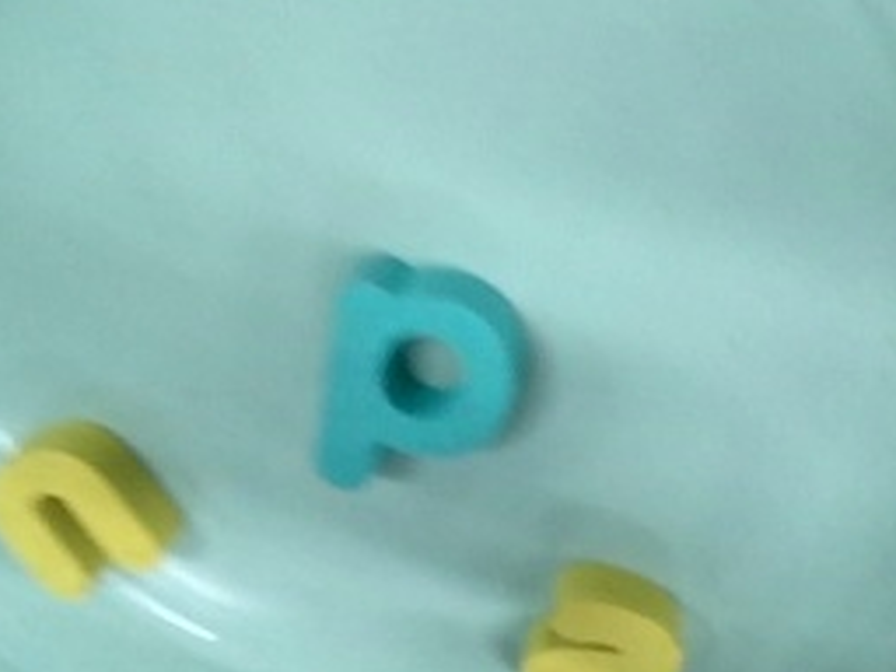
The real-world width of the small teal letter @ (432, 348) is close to 2.5 cm.
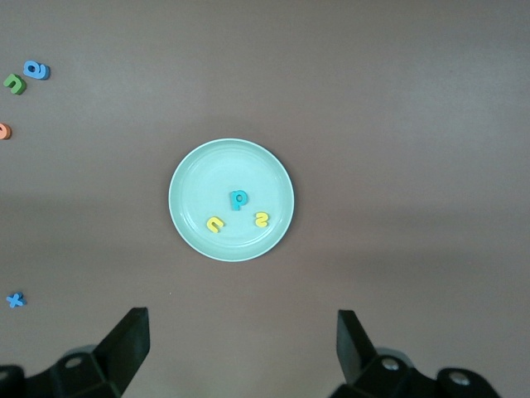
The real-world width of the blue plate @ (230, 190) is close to 19.7 cm.
